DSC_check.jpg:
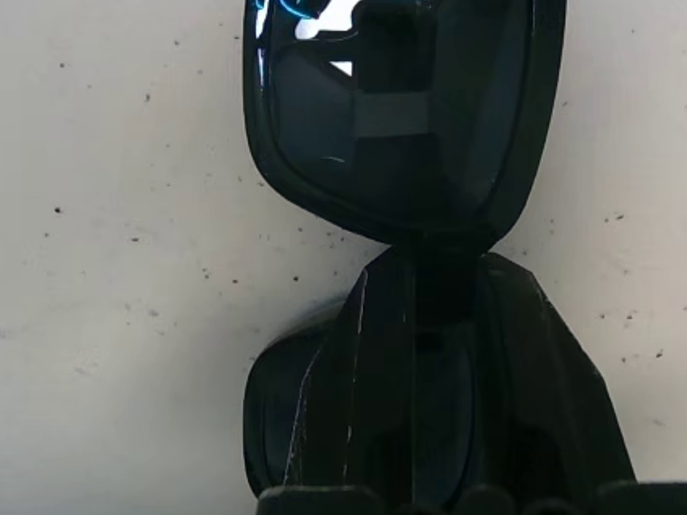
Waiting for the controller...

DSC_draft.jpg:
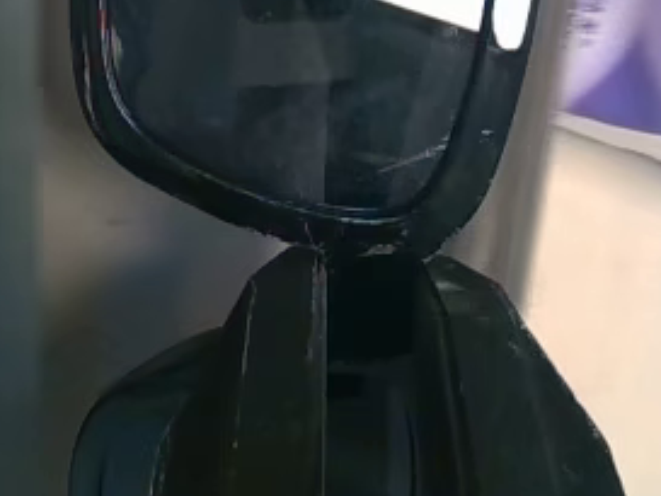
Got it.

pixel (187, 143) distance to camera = 11.4 cm
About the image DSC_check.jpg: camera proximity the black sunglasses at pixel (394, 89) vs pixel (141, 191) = the black sunglasses at pixel (394, 89)
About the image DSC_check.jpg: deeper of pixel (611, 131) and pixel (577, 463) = pixel (611, 131)
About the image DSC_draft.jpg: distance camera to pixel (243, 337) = 10.4 cm
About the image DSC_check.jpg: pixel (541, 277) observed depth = 14.2 cm
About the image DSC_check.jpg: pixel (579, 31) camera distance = 11.9 cm
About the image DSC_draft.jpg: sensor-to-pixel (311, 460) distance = 8.6 cm
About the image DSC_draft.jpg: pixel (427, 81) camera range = 11.2 cm
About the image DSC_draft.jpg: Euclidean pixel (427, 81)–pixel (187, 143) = 3.0 cm
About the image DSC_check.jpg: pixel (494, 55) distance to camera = 10.6 cm
